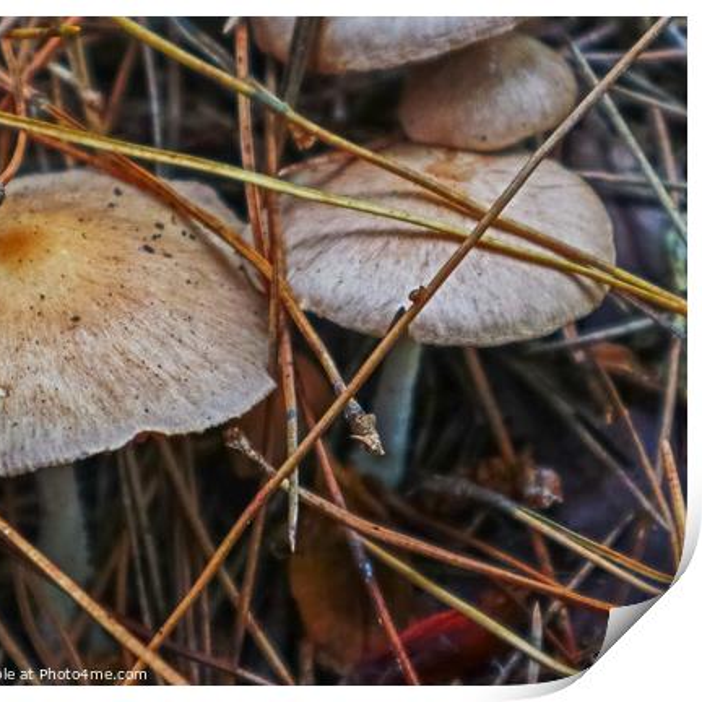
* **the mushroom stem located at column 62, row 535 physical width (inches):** 0.2
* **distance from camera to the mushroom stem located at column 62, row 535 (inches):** 5.6
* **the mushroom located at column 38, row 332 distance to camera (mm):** 122
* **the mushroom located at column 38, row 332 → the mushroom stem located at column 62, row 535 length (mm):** 27
